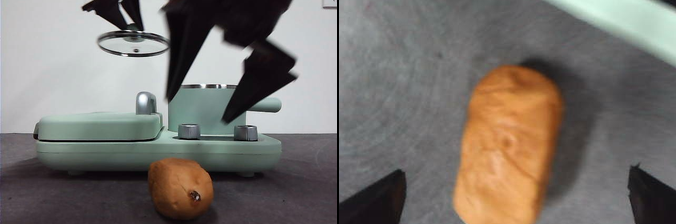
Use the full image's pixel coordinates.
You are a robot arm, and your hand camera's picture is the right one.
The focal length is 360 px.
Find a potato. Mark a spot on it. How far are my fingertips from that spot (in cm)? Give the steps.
Where the fingertips would meet: pixel (519, 180), depth ≈ 12.3 cm
Potato: pixel (509, 150), depth ≈ 18.0 cm
Ahead = object depth - fingertip depth = 18.0 - 12.3 = 5.7 cm
Right of the fingertips ≈ -0.5 cm
Down from the fingertips ≈ -0.1 cm
Distance = √(ahead² + right² + down²) = √(5.7² + (-0.5)² + (-0.1)²) = 5.7 cm
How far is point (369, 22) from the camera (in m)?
0.263
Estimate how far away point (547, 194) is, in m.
0.222
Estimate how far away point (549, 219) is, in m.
0.221
